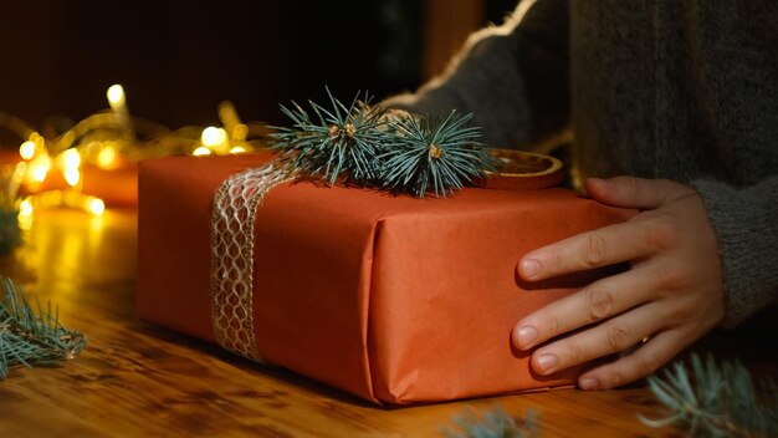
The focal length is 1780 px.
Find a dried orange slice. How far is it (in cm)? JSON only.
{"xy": [523, 171], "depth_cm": 99.8}
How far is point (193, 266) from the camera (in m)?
0.987
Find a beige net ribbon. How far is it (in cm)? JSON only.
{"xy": [236, 255], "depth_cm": 95.2}
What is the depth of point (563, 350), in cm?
92.9
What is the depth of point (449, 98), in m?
1.255
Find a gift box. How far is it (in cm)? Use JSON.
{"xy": [364, 278], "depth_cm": 88.2}
